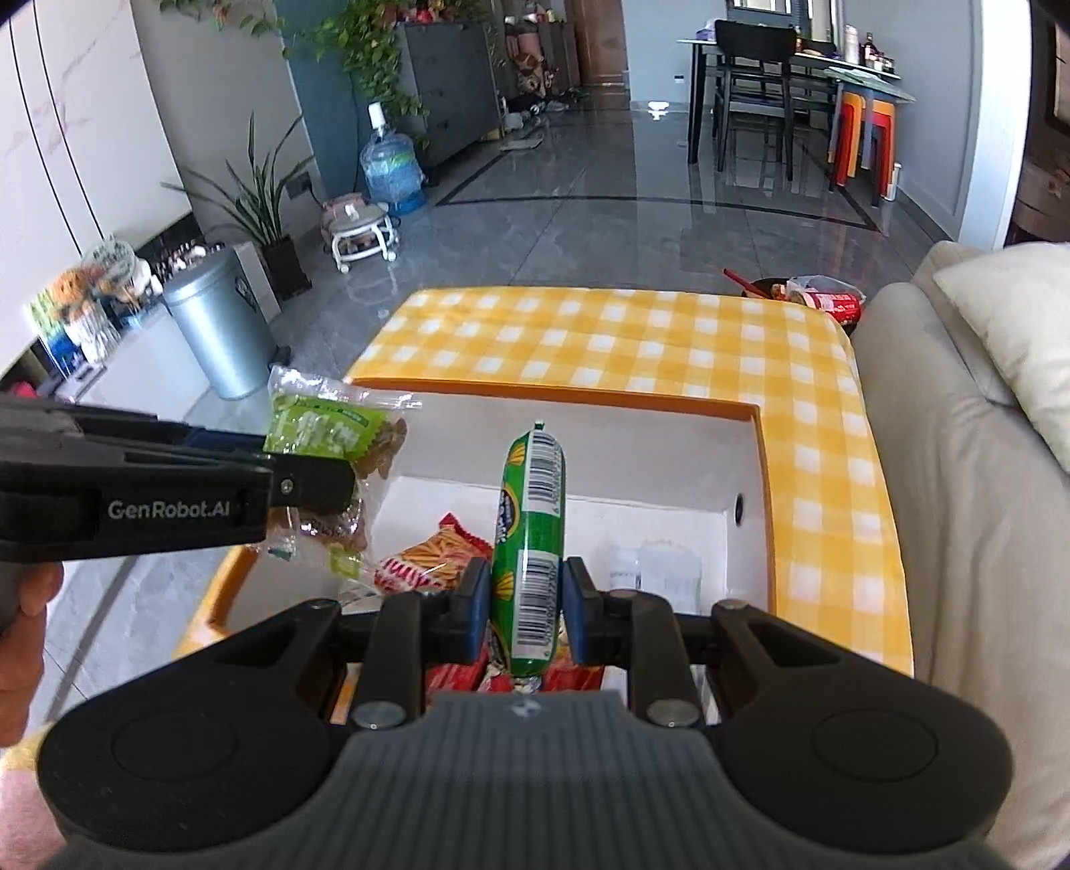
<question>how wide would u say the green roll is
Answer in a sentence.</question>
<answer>The breadth of the green roll is about 0.8 in.</answer>
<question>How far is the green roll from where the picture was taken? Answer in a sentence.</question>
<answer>In this image, the depth of the green roll is roughly 5.5 in.</answer>
